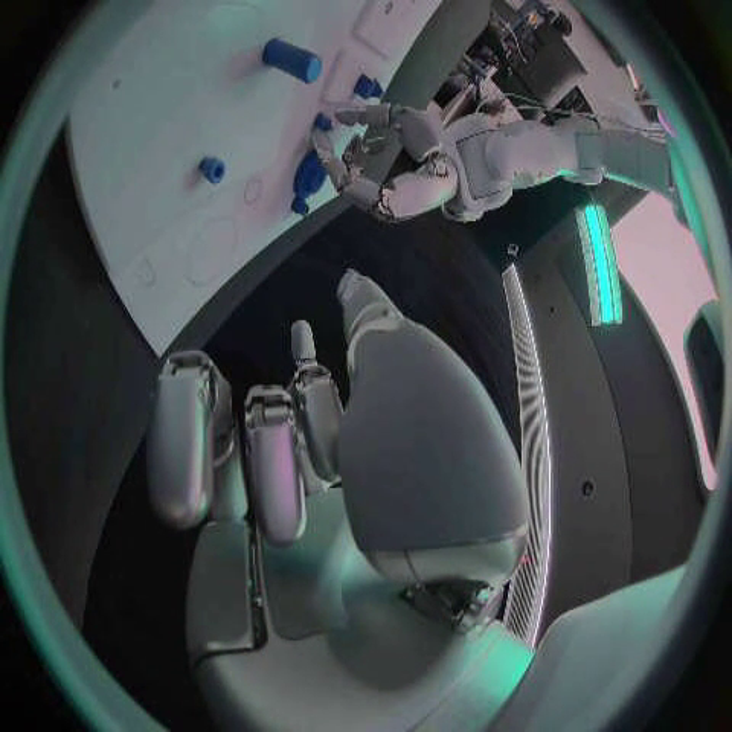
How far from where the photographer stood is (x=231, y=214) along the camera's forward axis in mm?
157

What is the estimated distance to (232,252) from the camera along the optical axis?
0.20 metres

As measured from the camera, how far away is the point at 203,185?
0.344 feet

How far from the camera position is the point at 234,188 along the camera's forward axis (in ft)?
0.46

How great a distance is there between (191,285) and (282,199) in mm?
143

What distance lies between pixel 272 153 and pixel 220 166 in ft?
0.29

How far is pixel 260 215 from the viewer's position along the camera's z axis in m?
0.20

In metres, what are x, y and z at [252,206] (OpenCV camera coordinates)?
(-0.116, -0.138, 0.180)

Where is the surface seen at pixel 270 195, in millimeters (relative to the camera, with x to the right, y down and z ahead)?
(-103, -158, 196)

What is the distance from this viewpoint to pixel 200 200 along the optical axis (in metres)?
0.11

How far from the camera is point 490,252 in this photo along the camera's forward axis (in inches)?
87.41

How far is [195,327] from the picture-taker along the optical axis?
0.702ft

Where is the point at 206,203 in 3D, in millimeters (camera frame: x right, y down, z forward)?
(-125, -106, 121)

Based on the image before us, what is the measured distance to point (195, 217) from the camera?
11.8 cm
